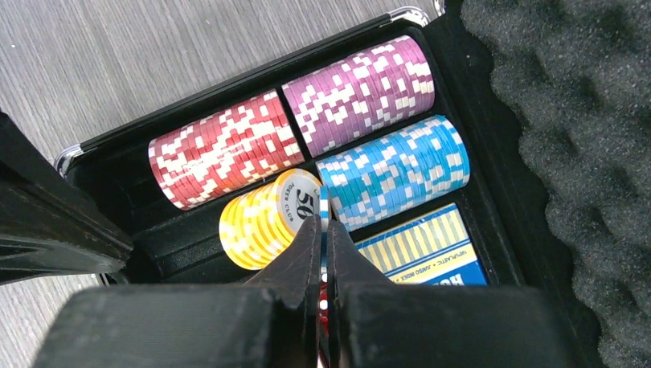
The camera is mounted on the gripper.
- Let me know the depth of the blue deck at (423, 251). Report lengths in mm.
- about 180 millimetres
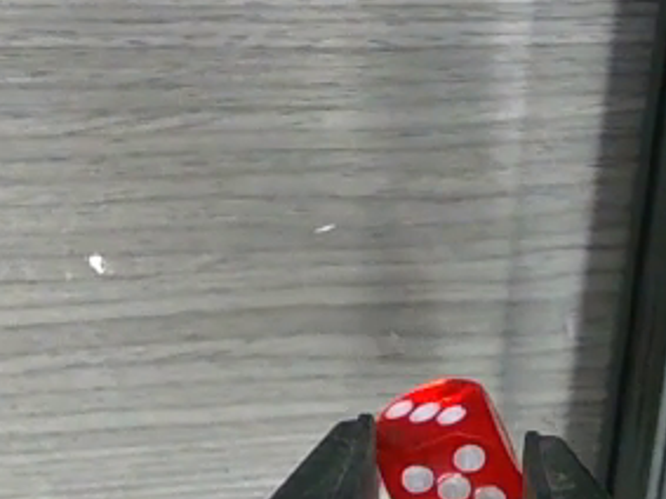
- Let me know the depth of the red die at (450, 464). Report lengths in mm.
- about 143 millimetres
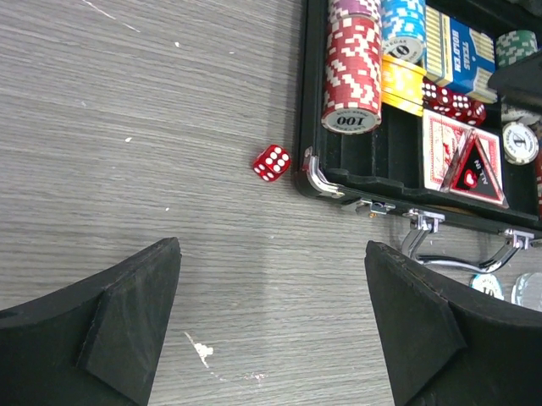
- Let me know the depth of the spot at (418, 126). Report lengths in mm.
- about 279 millimetres
